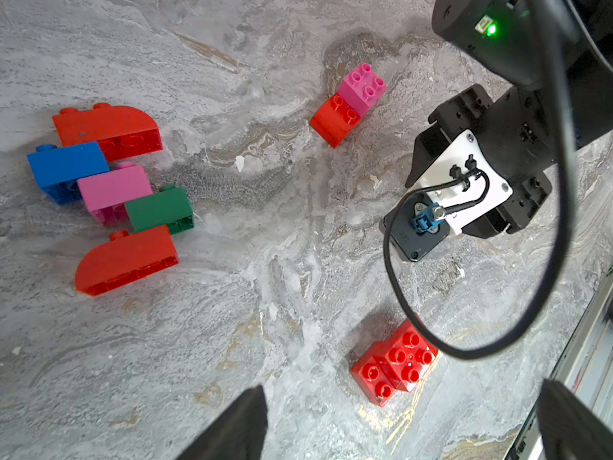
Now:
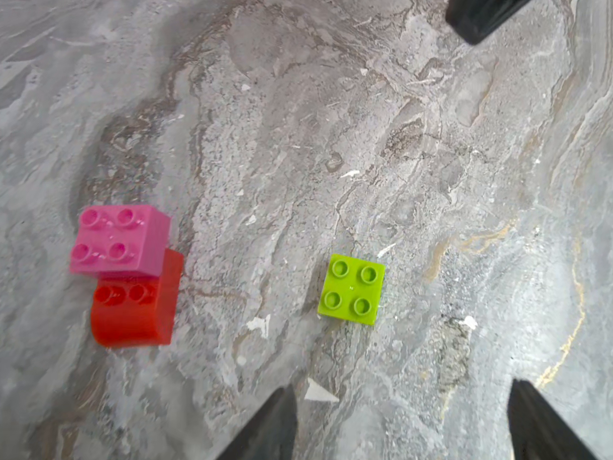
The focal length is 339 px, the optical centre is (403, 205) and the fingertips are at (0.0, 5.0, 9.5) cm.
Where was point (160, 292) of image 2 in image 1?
[355, 125]
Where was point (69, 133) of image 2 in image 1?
[346, 18]
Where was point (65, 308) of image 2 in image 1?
[299, 88]
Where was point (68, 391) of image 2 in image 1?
[279, 123]
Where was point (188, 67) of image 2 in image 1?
[412, 45]
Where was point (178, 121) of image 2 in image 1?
[394, 63]
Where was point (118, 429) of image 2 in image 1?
[290, 160]
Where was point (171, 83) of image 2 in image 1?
[401, 44]
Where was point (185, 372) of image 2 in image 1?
[332, 167]
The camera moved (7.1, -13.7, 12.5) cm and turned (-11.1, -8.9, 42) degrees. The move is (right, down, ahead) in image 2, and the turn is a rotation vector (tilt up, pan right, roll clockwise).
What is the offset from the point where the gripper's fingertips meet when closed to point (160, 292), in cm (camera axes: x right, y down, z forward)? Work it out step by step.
Match in image 1: (355, 125)
Lens distortion: small
Without the rotation = (355, 125) rotated by (11.1, 8.9, -42) degrees = (336, 97)
Disparity in y = 97 - 292 = -195 px
Pixels from centre = 97 - 205 = -108 px
Depth = (focal length * move down - pixels from centre * move ahead) / disparity = (339 * (-13.7) - (-108) * 12.5) / (-195) = (-4644.3 - (-1350)) / (-195) = -3294.3 / (-195) = 16.9 cm
Right of the camera ~ -12.1 cm
Down from the camera ~ 4.0 cm
Offset = (right, down, depth) - fingertips = (-12.1, 4.0, 16.9) - (0.0, 5.0, 9.5) = (-12.1, -1.0, 7.4) cm
If I closed now, would that point be between the fingertips? no
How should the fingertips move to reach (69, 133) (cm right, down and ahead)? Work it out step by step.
Match in image 1: (346, 18)
Lens distortion: small, but non-square pixels can throw off triangulation
Depth ~ 22.0 cm
Right of the camera ~ -21.8 cm
Down from the camera ~ -4.5 cm
Offset = (right, down, depth) - fingertips = (-21.8, -4.5, 22.0) - (0.0, 5.0, 9.5) = (-21.8, -9.5, 12.5) cm
If I closed now, would that point be between the fingertips? no
